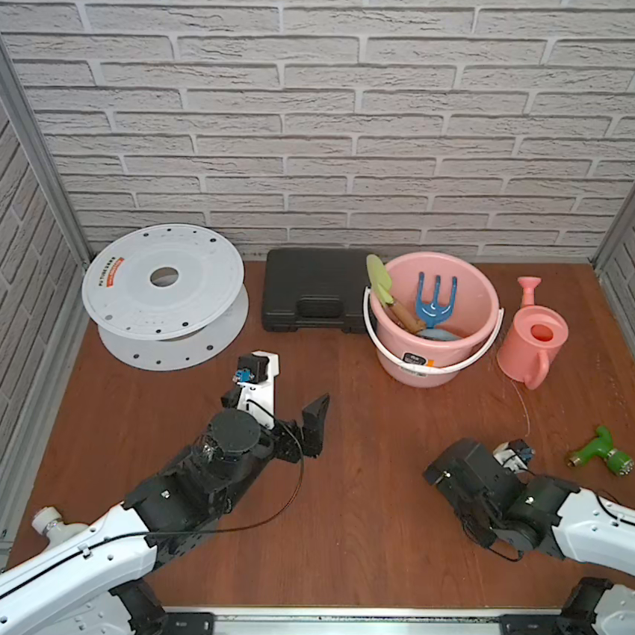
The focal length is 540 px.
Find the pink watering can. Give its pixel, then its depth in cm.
(533, 335), 95.2 cm
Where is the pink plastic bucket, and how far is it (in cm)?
(443, 310), 101.1 cm
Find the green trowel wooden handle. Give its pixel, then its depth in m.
(380, 276), 0.947 m
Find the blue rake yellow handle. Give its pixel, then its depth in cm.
(435, 312), 100.6 cm
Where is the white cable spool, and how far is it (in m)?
(175, 296), 1.031 m
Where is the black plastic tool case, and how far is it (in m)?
(297, 292), 1.076 m
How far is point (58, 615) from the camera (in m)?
0.486
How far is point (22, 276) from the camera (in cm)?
100.9
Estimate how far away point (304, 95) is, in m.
0.966
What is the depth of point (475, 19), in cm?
86.5
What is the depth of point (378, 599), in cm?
79.8
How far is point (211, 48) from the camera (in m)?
0.901
